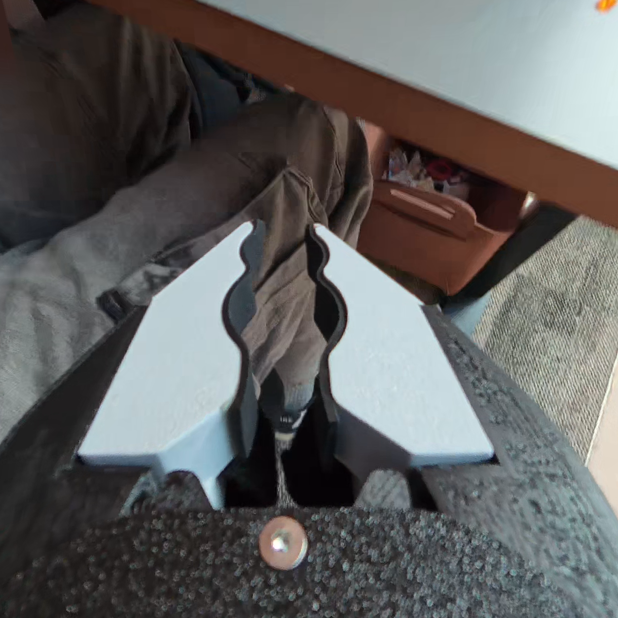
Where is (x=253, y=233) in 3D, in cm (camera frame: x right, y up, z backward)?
(-1.8, 2.4, -12.3)

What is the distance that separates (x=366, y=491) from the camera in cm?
6.2

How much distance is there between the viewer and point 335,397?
75 mm

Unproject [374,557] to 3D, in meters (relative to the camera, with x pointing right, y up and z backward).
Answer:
(0.008, -0.030, -0.052)

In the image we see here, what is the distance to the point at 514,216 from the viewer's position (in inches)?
27.28

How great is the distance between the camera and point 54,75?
37.5cm

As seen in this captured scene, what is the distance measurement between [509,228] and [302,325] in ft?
1.66

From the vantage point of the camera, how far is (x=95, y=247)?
0.29 metres

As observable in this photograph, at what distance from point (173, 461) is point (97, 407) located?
0.02 metres

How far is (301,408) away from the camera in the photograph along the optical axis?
359 millimetres

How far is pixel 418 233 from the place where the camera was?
0.76 meters

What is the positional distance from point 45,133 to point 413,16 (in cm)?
36.4

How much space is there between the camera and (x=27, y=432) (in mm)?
67

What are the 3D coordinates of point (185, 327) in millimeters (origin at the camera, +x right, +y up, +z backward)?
(-28, -4, -88)

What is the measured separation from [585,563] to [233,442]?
53 millimetres

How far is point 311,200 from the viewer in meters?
0.34

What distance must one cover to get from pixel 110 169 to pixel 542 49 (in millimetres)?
403
